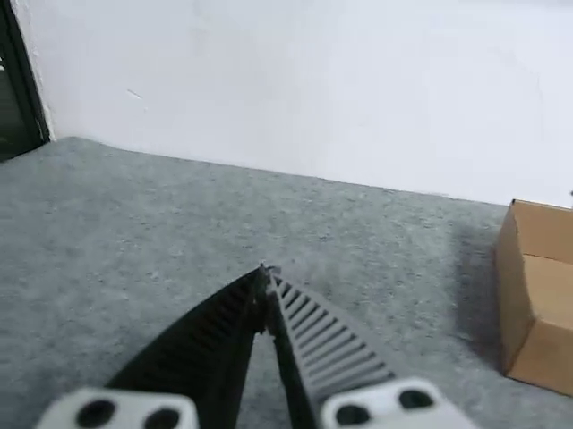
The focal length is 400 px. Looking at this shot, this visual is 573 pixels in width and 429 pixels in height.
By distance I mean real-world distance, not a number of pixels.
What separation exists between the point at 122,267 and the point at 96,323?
0.061 m

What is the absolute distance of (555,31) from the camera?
353mm

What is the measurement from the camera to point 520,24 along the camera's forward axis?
14.11 inches

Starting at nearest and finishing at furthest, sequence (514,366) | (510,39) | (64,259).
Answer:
(514,366) → (64,259) → (510,39)

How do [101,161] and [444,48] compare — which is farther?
[101,161]

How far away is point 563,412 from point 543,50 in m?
0.303

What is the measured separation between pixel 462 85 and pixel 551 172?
13.0cm

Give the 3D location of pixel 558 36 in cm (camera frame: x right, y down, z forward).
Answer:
(24.0, -15.7, 35.4)

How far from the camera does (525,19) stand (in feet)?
1.165

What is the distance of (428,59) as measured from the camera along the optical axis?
393 millimetres

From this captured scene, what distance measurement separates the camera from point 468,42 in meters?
0.377

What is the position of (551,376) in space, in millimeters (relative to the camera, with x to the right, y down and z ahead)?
(156, 96, 237)

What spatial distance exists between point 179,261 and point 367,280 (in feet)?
0.513

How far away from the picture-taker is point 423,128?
42.6cm

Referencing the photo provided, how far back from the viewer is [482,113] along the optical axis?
0.404 meters

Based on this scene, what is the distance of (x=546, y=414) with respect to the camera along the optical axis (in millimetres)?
229

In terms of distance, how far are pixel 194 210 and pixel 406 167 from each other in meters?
0.238

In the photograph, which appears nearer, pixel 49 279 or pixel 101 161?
pixel 49 279

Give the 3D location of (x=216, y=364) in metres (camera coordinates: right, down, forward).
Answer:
(-0.015, 0.033, 0.088)

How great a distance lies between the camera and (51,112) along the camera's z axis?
1.811 feet

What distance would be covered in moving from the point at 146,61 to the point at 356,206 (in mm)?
298

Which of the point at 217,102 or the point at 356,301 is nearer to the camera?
the point at 356,301

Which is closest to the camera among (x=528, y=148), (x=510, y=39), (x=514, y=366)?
(x=514, y=366)
